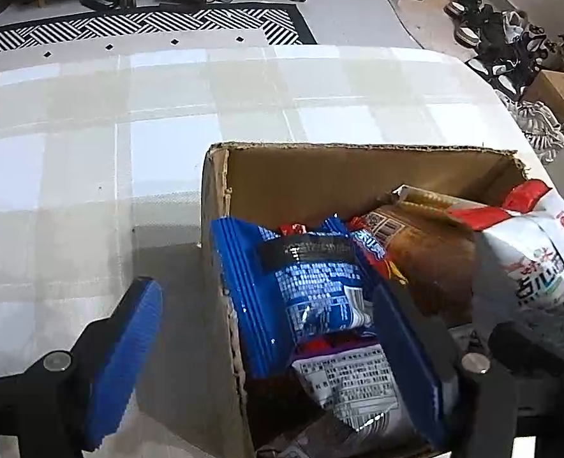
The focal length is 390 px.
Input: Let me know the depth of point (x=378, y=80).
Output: 404 mm
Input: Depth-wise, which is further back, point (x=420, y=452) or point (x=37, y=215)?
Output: Point (x=37, y=215)
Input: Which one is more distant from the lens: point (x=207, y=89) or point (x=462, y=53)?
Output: Point (x=462, y=53)
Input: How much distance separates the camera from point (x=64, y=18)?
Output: 1077 mm
